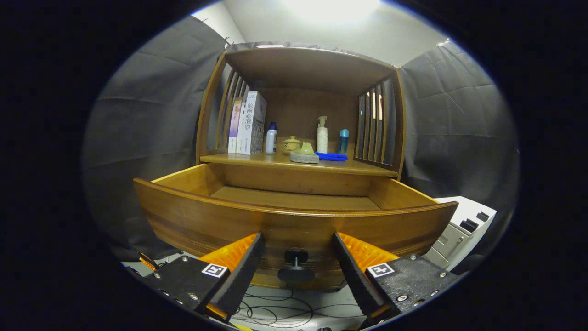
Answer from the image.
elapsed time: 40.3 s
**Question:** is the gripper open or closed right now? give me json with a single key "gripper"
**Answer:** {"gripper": "open"}

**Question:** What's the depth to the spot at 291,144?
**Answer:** about 553 millimeters

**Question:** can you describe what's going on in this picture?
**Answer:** a fisheye view shows a wooden shelf unit with books, a few bottles and some small items on it, above a wide drawer. two gripper fingers with orange parts reach in from the bottom, and dark sheets hang on both sides. there are cables on the floor underneath.

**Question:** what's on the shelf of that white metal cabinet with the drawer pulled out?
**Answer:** the cabinet with the drawer pulled out is actually brown wood, and its shelf holds books, bottles and a few other small items.

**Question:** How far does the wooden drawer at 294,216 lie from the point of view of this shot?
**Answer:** about 138 millimeters

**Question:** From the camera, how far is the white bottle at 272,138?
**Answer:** about 536 millimeters

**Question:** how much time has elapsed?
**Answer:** 40.3 s have elapsed.

